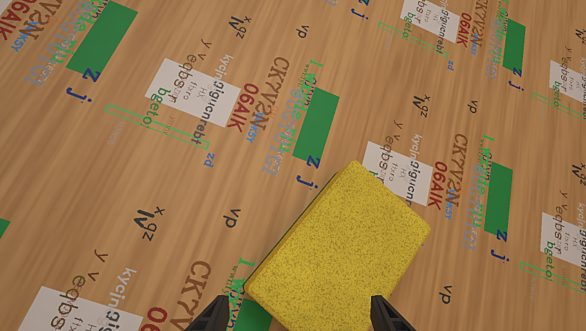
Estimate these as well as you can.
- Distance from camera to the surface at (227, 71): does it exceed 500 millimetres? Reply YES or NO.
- NO
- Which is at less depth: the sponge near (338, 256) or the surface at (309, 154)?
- The sponge near (338, 256)
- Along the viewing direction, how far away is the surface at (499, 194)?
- Approximately 274 millimetres
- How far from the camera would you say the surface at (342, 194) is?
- Approximately 206 millimetres
